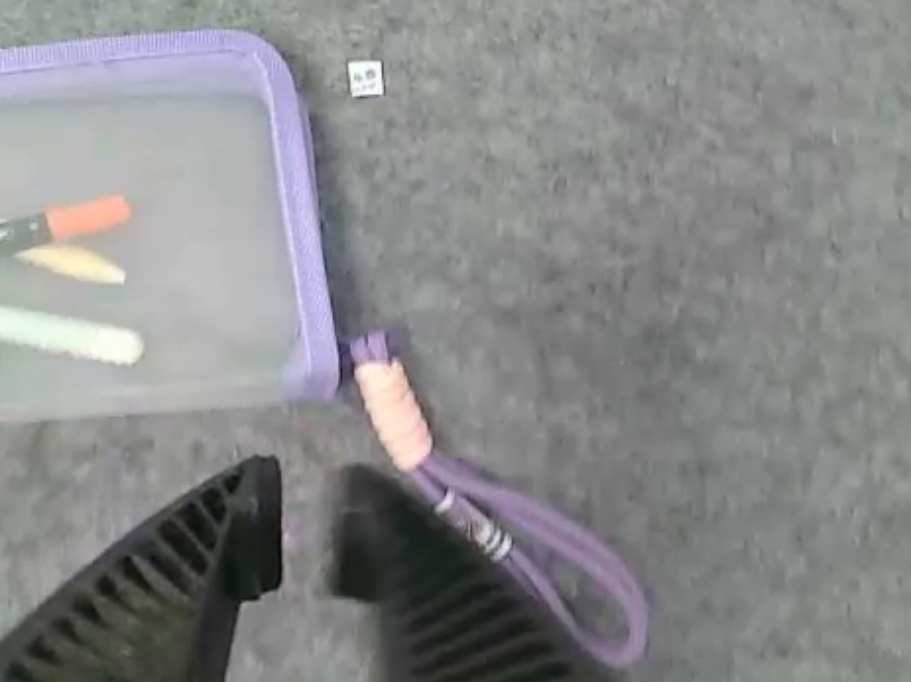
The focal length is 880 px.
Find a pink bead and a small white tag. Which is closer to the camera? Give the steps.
Pink bead: at (394, 413), depth ≈ 29.4 cm
Small white tag: at (364, 79), depth ≈ 33.0 cm
Compare the depths: 29.4 < 33.0
Closer: pink bead
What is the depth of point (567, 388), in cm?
31.4
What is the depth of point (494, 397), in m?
0.31
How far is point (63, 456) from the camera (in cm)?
28.7
